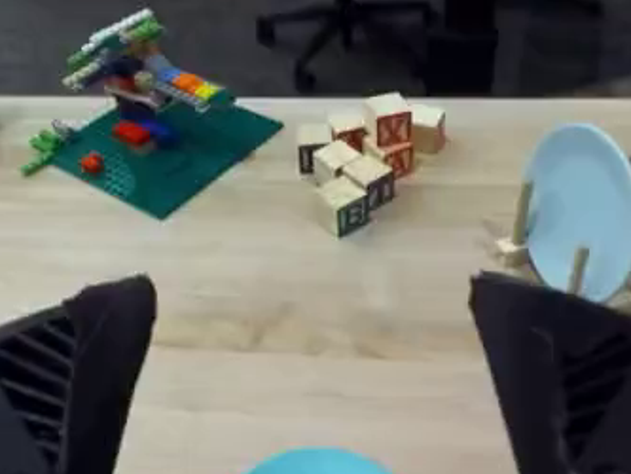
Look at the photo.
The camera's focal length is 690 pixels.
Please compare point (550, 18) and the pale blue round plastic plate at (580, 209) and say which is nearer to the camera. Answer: pale blue round plastic plate at (580, 209)
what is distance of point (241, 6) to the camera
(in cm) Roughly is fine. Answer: 292
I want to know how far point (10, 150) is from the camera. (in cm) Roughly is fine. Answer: 64
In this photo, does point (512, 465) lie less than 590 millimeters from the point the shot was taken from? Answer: yes
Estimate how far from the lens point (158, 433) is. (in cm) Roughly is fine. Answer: 41
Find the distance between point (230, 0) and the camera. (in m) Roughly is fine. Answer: 2.98
